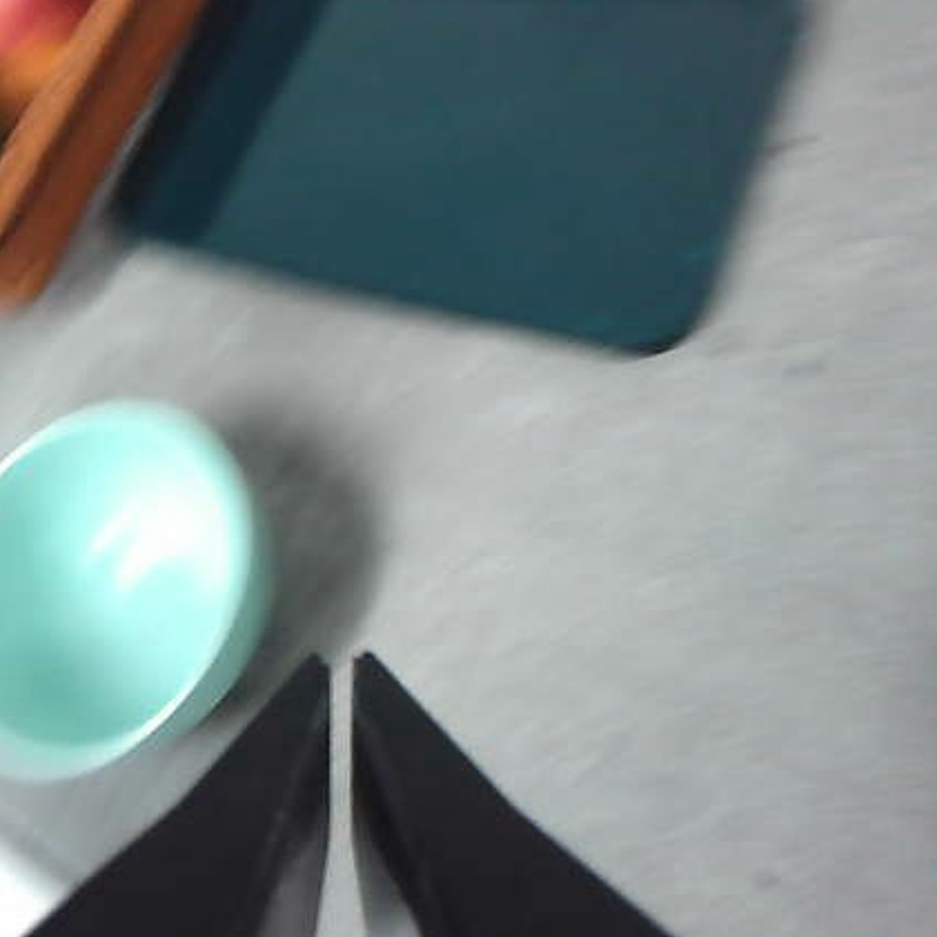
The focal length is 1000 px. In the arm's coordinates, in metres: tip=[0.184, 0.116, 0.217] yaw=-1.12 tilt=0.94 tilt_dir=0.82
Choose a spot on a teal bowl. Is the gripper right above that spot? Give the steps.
Teal bowl: at (92, 586)
Spot straight below the gripper: (645, 853)
Offset right in the picture ≈ -0.188 m
Offset up in the picture ≈ 0.099 m
Picture right, in the arm's axes = (cos(yaw), sin(yaw)) = (cos(-1.12), sin(-1.12)) = (0.436, -0.900)
Picture up, in the arm's axes = (-sin(yaw), cos(yaw)) = (0.900, 0.436)
Move = offset right * picture right + offset up * picture up = -0.188 * (0.436, -0.900) + 0.099 * (0.900, 0.436) = (0.007, 0.212) m
Target = tip + move = (0.184, 0.116) + (0.007, 0.212) = (0.191, 0.328) m
Length of the move = sqrt(0.007^2 + 0.212^2) = 0.212 m
Lined up (within 0.02 m)? 0.212 >= 0.02, so no
